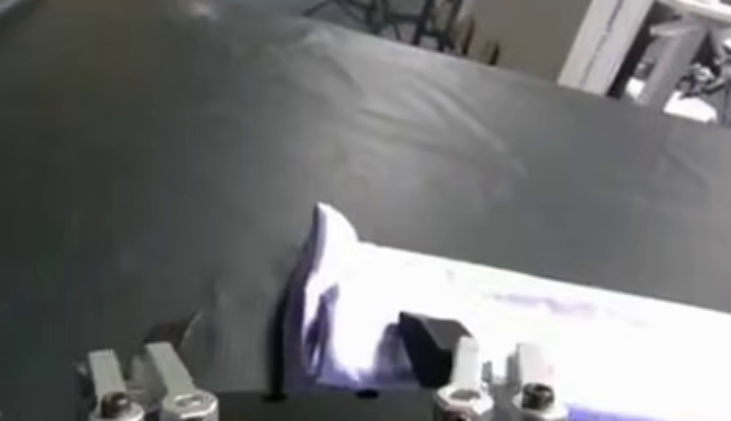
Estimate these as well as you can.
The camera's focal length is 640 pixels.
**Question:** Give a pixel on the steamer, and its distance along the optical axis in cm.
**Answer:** I can't see the steamer here.

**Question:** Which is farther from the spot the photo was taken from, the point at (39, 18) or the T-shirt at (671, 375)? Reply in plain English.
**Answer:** It's the point at (39, 18).

